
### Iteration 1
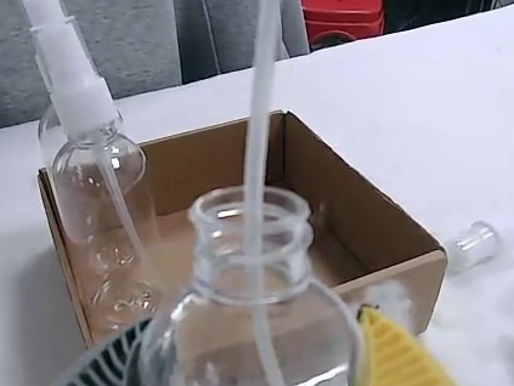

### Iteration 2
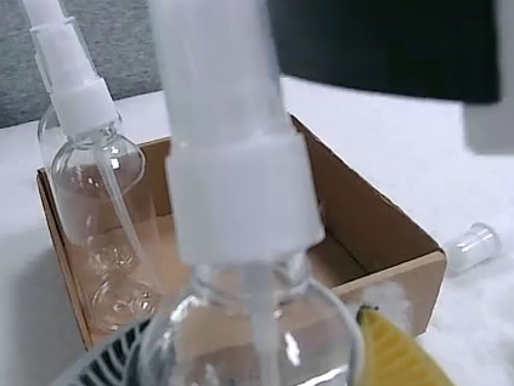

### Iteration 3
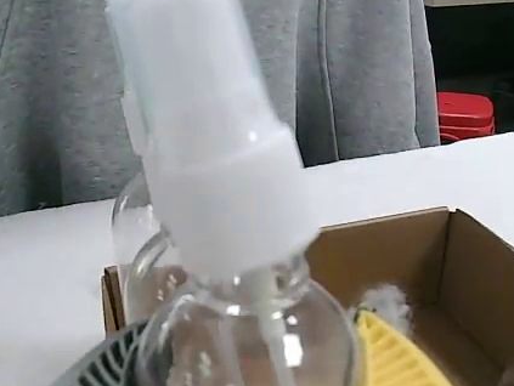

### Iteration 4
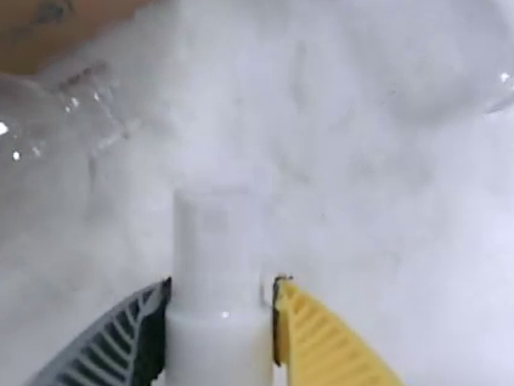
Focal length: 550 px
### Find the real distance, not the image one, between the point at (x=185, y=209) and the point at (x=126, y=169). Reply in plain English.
roughly 5.3 cm

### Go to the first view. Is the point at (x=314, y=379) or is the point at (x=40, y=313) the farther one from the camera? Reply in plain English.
My answer is the point at (x=40, y=313).

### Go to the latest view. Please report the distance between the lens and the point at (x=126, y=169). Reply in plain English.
Estimated at 16.3 cm.

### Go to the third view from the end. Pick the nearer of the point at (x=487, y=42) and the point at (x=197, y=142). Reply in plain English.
It's the point at (x=487, y=42).

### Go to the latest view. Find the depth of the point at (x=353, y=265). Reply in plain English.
I'd say 17.0 cm.

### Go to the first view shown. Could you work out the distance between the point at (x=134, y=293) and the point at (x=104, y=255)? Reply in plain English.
It comes to 3.4 cm.

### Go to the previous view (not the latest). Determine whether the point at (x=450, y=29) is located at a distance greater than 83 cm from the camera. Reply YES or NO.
YES

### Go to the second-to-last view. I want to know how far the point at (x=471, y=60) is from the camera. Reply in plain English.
Roughly 165.1 cm from the viewpoint.

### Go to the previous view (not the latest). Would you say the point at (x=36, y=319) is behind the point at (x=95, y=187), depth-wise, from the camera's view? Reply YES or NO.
NO

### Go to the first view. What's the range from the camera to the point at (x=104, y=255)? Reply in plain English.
I'd say 25.3 cm.

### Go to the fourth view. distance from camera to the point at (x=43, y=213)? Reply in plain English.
Roughly 15.7 cm.

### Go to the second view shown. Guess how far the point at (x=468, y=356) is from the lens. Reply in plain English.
Somewhere near 25.8 cm.

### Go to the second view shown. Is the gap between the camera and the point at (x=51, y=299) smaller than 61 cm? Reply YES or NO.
YES

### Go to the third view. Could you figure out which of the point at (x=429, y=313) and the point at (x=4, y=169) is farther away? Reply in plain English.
The point at (x=4, y=169) is further.

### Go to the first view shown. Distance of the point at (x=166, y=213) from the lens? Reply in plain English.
It's roughly 34.2 cm from the lens.

